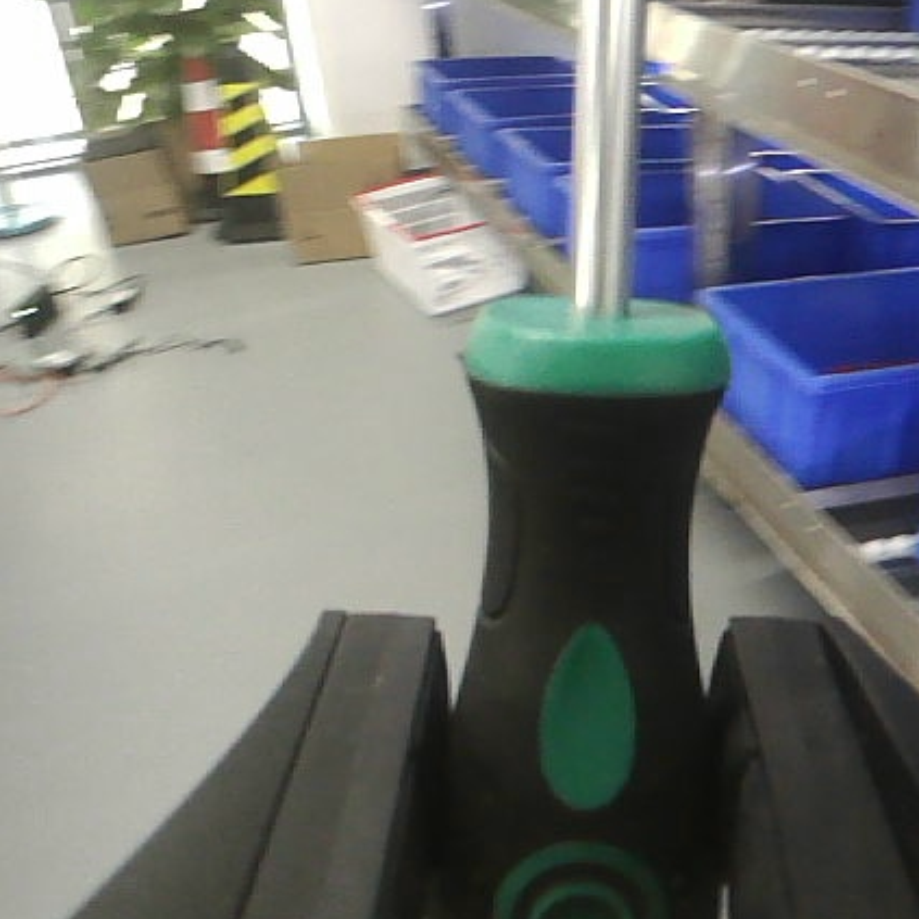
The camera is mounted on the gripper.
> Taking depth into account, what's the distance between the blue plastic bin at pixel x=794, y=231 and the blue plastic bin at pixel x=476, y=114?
roughly 102.3 centimetres
